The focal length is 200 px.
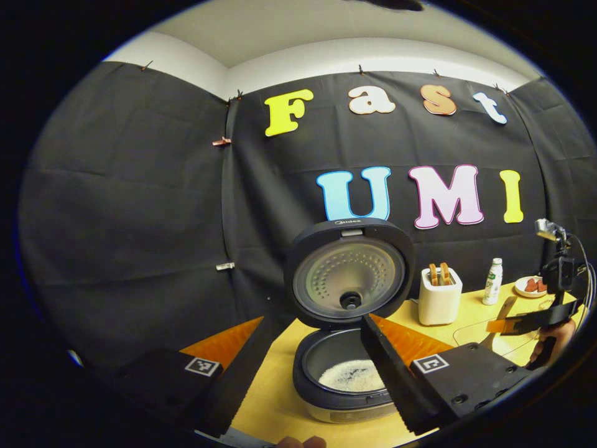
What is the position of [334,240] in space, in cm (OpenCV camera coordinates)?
(5.3, 2.8, 29.2)

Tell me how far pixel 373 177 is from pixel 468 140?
1.868 feet

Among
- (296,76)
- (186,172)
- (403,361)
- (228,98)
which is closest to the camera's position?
(403,361)

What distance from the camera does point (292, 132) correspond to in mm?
901

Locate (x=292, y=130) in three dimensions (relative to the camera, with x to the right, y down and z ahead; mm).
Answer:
(-38, -536, 902)

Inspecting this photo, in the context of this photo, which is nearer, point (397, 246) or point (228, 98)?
point (397, 246)

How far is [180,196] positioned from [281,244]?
1.729ft

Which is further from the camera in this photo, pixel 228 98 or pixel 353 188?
pixel 228 98

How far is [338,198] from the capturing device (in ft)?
2.799

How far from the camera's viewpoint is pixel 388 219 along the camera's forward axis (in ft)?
2.586

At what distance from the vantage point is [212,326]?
773 millimetres

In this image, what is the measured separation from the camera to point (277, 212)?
3.014 ft

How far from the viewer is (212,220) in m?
0.910

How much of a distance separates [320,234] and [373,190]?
2.041 ft

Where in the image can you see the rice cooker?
(345, 398)

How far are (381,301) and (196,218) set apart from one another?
81.8 centimetres

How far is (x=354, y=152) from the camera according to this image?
825 mm

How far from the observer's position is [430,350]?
0.212ft
